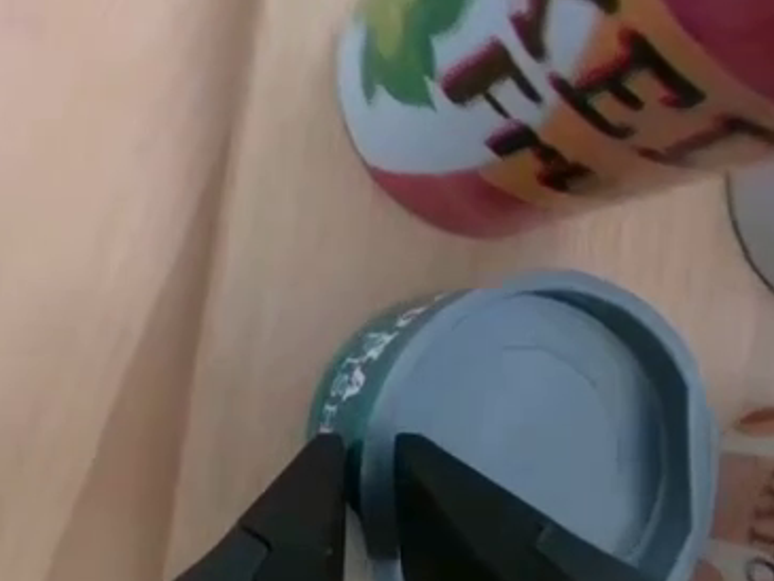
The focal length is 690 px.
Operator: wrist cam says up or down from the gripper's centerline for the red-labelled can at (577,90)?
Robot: It's up.
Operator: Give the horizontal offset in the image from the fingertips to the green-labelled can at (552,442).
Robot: Around 1.4 in to the right.
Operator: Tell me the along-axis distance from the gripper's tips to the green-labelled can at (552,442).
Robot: Approximately 0.7 in.
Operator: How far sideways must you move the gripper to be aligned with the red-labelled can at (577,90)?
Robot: 0.9 in to the right or so.
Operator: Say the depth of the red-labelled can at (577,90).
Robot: It's about 3.2 in away.
